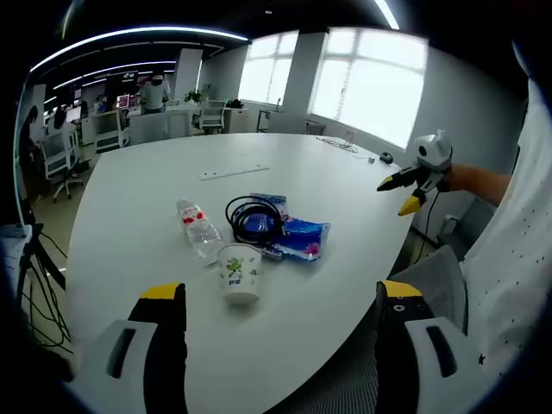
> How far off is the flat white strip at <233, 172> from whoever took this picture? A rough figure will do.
~0.64 meters
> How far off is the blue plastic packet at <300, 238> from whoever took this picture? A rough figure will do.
~0.36 meters
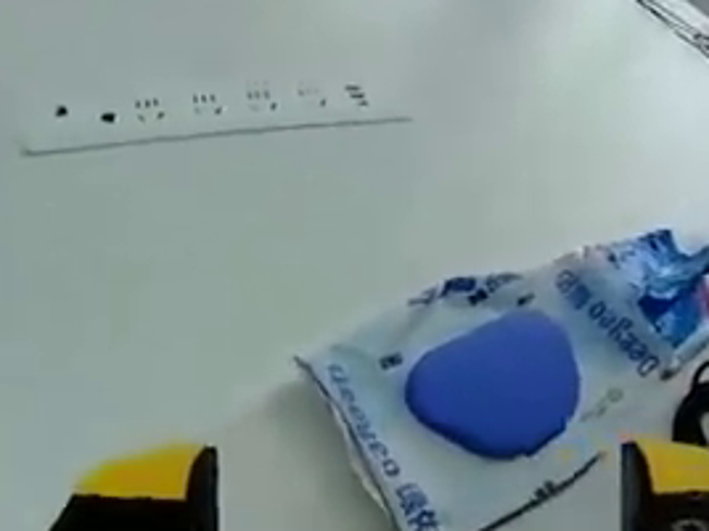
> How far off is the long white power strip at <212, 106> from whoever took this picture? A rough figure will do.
~0.37 meters
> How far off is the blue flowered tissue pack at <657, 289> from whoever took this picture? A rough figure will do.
~0.35 meters
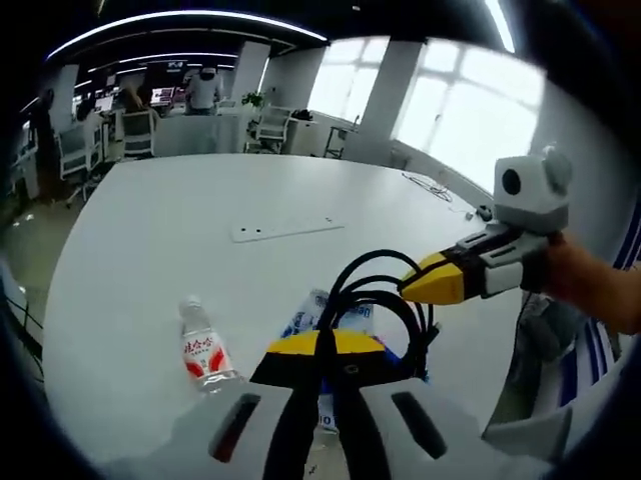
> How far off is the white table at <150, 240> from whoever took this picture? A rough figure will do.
~0.31 meters
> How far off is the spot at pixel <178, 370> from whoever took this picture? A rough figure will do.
~0.17 meters
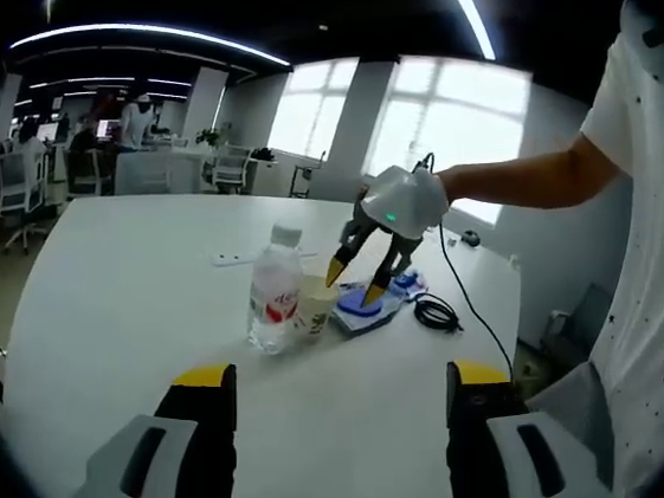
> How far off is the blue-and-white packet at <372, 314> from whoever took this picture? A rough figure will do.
~0.46 meters
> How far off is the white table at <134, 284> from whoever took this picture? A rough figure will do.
~0.33 meters
